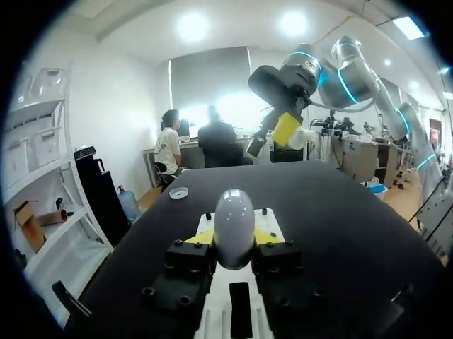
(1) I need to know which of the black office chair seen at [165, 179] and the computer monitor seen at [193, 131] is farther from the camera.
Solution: The computer monitor.
